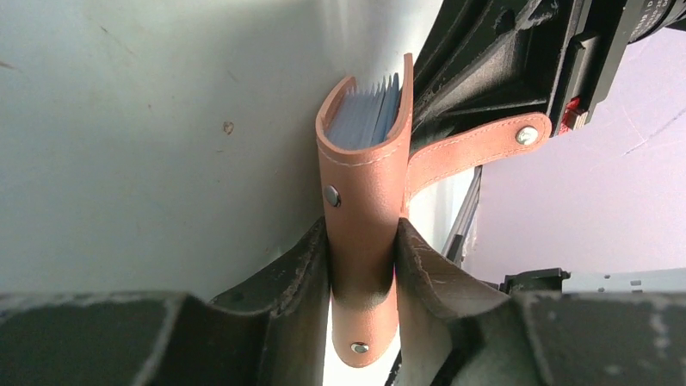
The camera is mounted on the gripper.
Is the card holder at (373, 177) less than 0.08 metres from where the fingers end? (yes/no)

Yes

